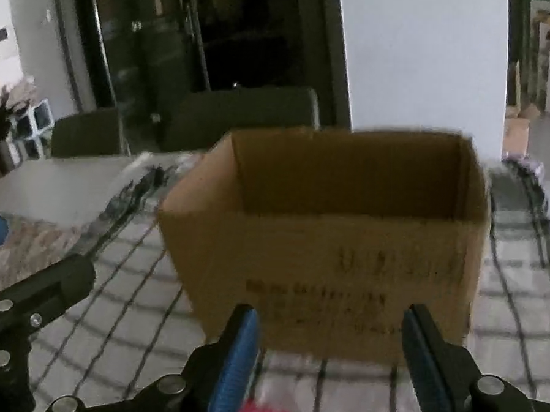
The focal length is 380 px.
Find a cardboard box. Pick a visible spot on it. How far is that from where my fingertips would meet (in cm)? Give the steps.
Where the fingertips would meet: at (333, 315), depth: about 12.9 cm
Cardboard box: at (329, 229), depth: about 22.4 cm
Ahead = object depth - fingertip depth = 22.4 - 12.9 = 9.5 cm
Right of the fingertips: about -0.2 cm
Down from the fingertips: about -2.5 cm
Total distance = sqrt(ahead^2 + right^2 + down^2) = sqrt(9.5^2 + (-0.2)^2 + (-2.5)^2) = 9.8 cm
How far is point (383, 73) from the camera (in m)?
1.308
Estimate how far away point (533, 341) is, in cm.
29.2
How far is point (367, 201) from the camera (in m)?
0.375
